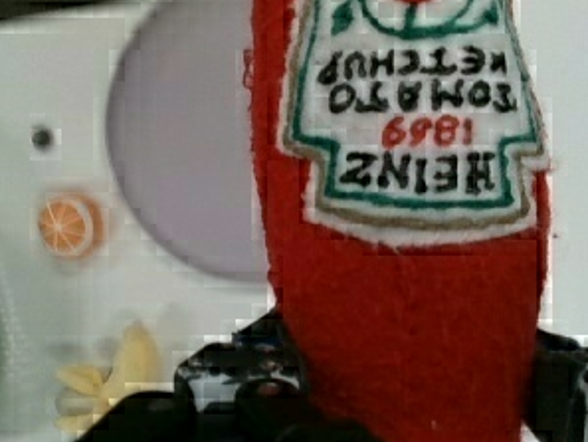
- Less than 1 m between the lens and the surface at (72, 111)? (yes/no)
- Yes
- Tell me the distance from the viewpoint to the surface at (509, 110). (in m)
- ~0.130 m
- Checking: how far is the surface at (72, 111) from the surface at (62, 48) (m)?
- ~0.049 m
- Let me check the distance from the surface at (442, 234) to the surface at (430, 78). (in m)
- ~0.033 m
- From this vantage point, how far off is the surface at (442, 234) (m)?
- ~0.131 m
- How far is the surface at (430, 78) from me, looking through this camera (m)?
- ~0.130 m
- Please estimate how far the surface at (509, 110) lies from the surface at (373, 173). (in m)
- ~0.031 m
- Guess how far the surface at (373, 173) is from the lens. (in m)
- ~0.131 m
